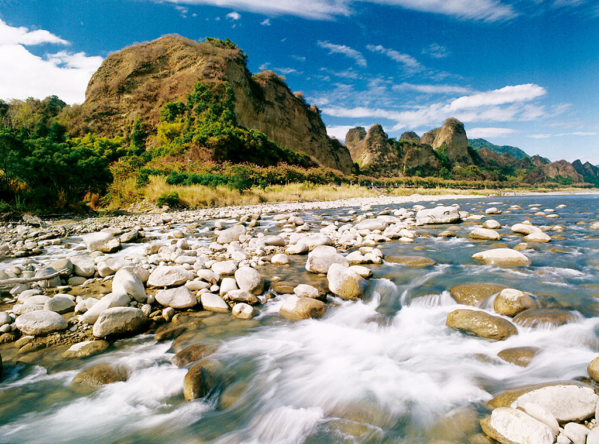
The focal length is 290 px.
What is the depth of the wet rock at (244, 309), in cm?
424.2
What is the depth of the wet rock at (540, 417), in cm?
212.9
